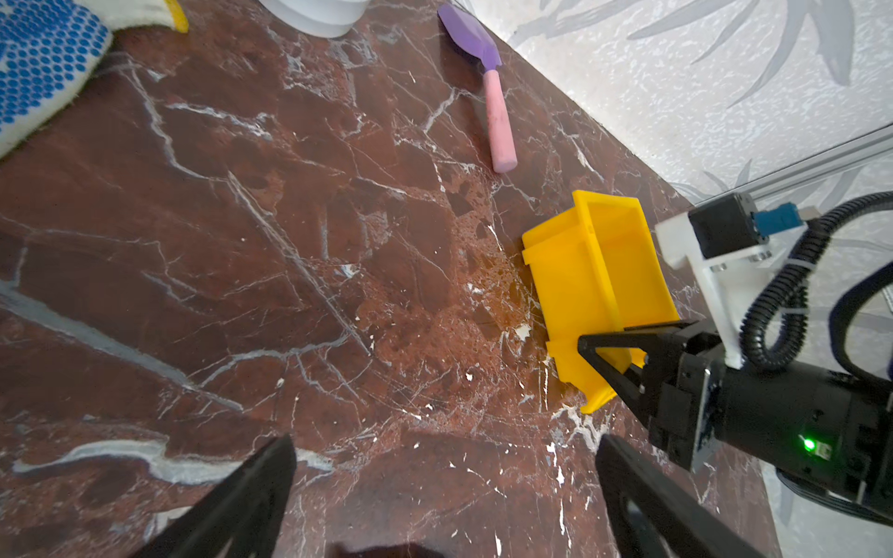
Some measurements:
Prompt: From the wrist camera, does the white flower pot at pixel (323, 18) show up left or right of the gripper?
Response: left

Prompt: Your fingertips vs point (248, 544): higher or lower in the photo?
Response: higher

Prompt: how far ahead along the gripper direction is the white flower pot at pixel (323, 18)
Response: about 23.7 centimeters

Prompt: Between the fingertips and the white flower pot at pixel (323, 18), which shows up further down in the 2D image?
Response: the fingertips

